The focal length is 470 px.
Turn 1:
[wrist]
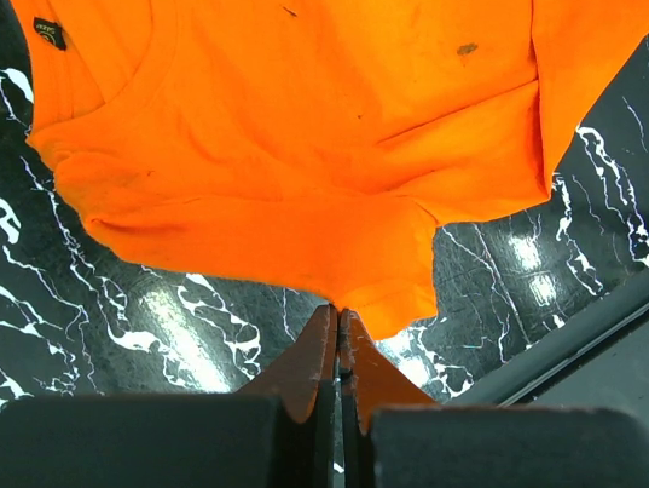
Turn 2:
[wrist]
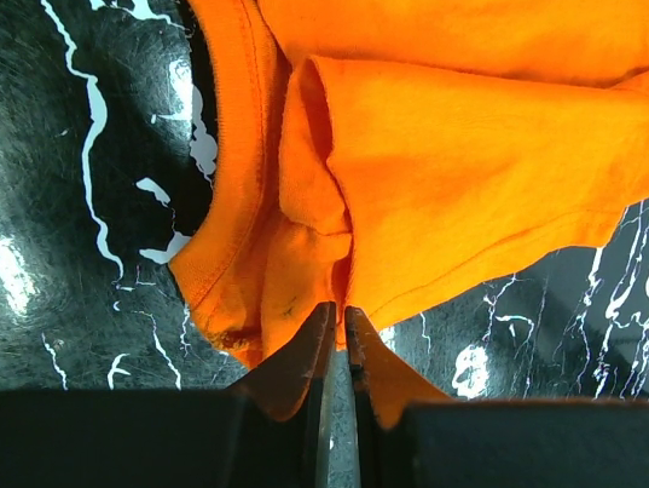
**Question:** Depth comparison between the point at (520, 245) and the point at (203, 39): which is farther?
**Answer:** The point at (520, 245)

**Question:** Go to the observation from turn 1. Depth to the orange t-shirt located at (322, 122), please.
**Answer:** 35.0 centimetres

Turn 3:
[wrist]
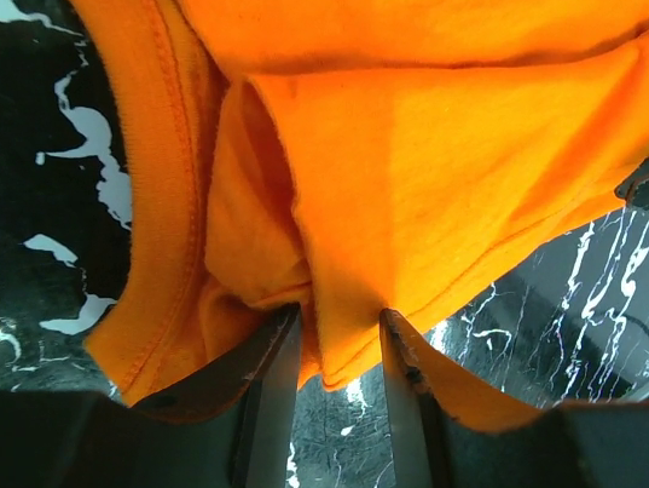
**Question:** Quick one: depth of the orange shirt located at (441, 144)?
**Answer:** 13.4 centimetres

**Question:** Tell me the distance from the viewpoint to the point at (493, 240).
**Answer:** 17.4 centimetres

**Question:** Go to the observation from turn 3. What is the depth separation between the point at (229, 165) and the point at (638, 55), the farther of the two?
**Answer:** 6.0 centimetres

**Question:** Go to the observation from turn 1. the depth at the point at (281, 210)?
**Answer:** 34.3 centimetres

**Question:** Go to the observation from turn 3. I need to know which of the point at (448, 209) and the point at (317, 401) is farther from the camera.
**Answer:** The point at (317, 401)

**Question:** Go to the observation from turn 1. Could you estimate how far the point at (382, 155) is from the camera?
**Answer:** 35.7 centimetres

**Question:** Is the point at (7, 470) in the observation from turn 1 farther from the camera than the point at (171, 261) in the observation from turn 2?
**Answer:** Nope

